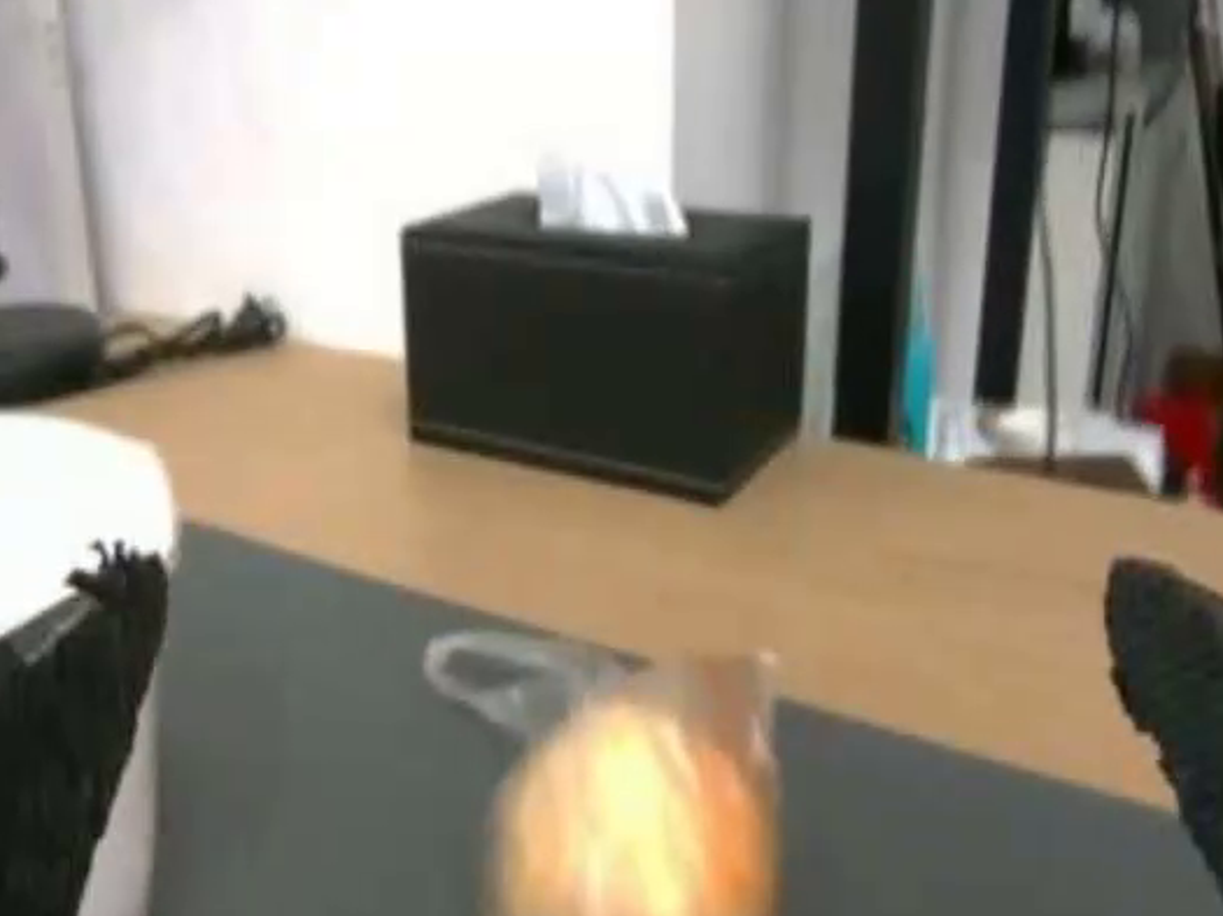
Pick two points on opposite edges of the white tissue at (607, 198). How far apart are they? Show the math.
Real size ≈ 7.9 cm
Edge pixels: (539, 192), (676, 204)
Size in the image = √((676 − 539)² + (204 − 192)²) = 138 px
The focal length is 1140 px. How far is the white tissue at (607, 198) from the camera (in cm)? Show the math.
Depth = focal length × real size ÷ size in the image = 1140 × 7.9 ÷ 138 = 65.3 cm
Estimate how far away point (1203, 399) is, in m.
2.359
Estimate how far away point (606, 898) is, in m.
0.296
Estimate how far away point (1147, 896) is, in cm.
33.4
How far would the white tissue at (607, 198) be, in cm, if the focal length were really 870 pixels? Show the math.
Depth = focal length × real size ÷ size in the image = 870 × 7.9 ÷ 138 = 49.8 cm
